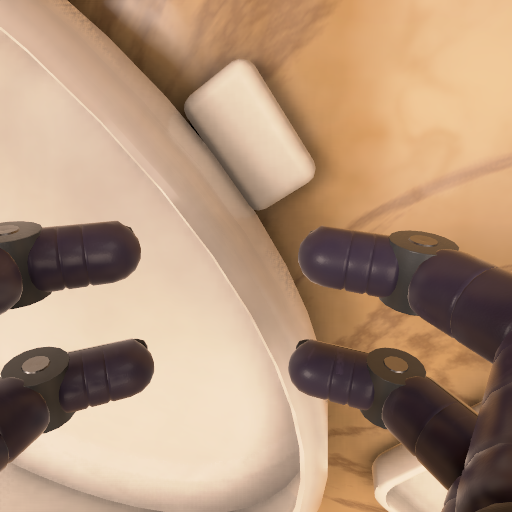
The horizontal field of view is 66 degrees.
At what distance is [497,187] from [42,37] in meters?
0.237

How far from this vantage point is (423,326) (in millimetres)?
267

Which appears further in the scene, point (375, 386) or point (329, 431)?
point (329, 431)

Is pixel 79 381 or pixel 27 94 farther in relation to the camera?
pixel 27 94

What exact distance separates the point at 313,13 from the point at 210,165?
93 mm

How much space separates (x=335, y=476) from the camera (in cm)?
34.3

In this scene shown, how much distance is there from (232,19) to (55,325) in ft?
0.794

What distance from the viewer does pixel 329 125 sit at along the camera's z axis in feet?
0.729

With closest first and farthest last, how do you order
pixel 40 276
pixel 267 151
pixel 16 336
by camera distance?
pixel 40 276, pixel 267 151, pixel 16 336

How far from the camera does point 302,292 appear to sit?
27.1 centimetres

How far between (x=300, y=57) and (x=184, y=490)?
1.187 feet

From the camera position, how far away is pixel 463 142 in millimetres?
215

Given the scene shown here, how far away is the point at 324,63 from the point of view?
0.688 feet

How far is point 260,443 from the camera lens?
12.44 inches

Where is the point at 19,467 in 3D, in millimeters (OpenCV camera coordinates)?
(-227, 203, 378)

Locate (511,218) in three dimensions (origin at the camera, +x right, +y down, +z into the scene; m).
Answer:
(0.147, -0.022, 0.228)

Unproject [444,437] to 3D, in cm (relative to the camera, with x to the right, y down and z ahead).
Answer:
(5.2, 5.0, 10.8)

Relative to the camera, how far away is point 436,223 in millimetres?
236

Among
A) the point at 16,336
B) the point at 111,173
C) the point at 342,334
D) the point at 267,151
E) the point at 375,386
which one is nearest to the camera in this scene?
the point at 375,386

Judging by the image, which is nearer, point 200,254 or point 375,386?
point 375,386

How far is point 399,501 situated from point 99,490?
0.273m

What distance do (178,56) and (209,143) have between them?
5.3 cm

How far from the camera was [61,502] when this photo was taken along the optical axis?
367 millimetres
